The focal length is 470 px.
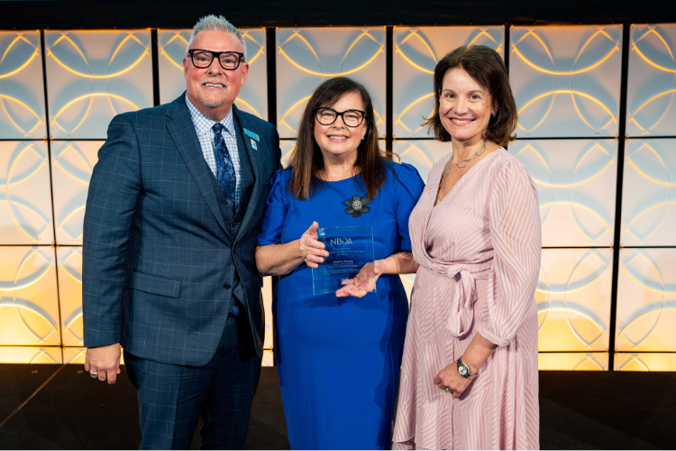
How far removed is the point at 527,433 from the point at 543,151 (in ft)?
9.07

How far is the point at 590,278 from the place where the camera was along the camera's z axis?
12.8 ft

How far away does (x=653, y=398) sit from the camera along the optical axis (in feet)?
11.4

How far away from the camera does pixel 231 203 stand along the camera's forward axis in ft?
6.12

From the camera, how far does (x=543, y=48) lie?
3.72 m

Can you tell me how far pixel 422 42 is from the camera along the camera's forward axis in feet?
12.1

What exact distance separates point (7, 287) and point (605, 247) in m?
5.01

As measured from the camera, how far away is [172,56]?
3768mm

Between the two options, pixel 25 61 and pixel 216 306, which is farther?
pixel 25 61

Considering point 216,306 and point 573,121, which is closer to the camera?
point 216,306

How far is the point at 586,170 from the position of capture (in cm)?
383

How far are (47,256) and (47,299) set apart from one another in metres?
0.38

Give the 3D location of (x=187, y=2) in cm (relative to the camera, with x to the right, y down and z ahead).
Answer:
(-112, -165, 352)

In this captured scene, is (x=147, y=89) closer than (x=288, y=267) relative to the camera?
No

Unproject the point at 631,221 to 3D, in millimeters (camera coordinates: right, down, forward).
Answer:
(2390, -33, 3865)

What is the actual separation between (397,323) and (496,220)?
664mm

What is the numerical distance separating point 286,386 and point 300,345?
217 millimetres

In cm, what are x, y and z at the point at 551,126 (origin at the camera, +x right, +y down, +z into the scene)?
(171, -79, 381)

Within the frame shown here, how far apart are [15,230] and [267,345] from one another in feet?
7.60

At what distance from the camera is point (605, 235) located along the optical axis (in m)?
3.87

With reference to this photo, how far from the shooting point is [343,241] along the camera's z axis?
1738 millimetres
